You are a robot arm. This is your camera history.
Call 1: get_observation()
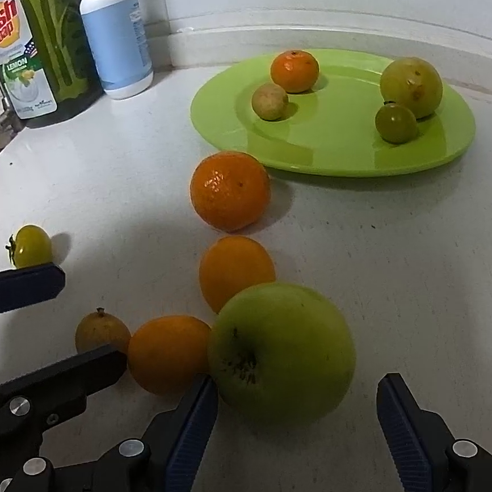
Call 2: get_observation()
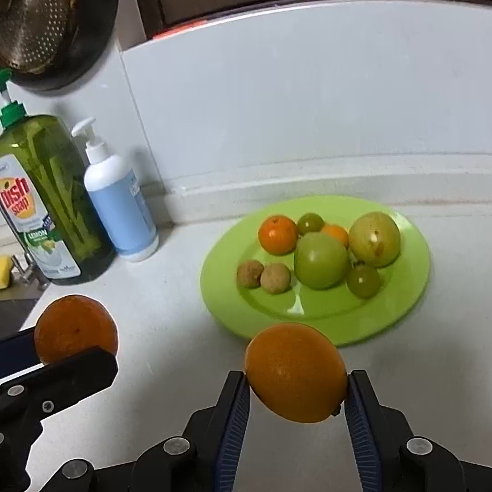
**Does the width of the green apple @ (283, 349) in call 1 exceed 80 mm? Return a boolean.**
False

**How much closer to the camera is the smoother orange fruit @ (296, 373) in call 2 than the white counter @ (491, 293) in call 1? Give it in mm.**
54 mm.

